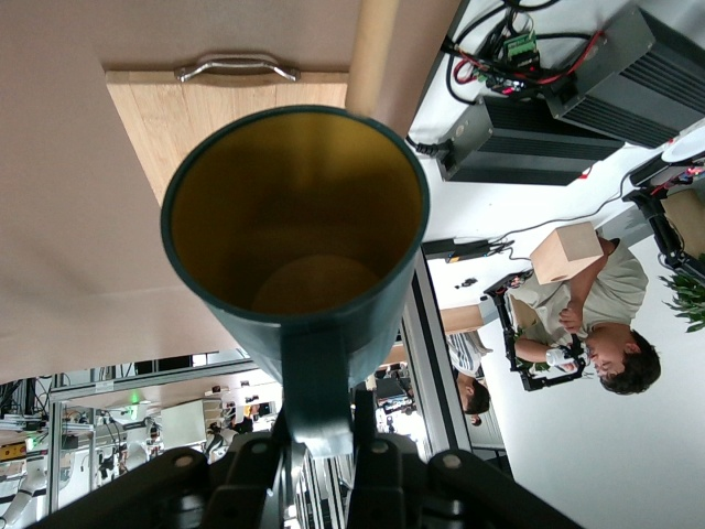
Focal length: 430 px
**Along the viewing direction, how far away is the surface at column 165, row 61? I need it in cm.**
~39.4cm.

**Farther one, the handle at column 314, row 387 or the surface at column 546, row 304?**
The surface at column 546, row 304.

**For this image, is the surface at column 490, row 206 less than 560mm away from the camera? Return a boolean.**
False

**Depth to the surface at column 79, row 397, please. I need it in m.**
~2.099m.

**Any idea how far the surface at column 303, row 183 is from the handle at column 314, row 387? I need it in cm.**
~8.7cm.

